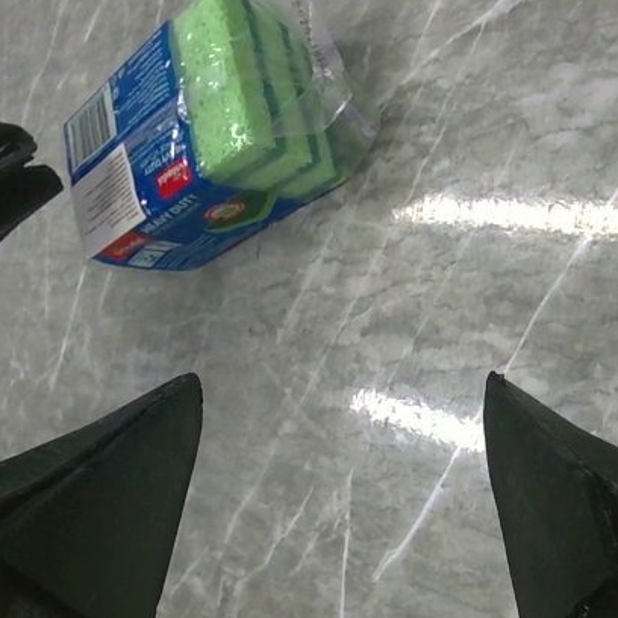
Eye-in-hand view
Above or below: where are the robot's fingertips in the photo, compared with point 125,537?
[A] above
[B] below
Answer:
[A]
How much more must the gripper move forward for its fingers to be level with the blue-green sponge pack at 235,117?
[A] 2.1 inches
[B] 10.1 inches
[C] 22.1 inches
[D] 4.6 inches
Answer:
[D]
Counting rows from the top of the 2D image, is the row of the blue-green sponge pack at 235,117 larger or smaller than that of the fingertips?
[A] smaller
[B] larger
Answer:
[A]
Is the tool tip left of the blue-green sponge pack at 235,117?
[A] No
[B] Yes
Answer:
[A]
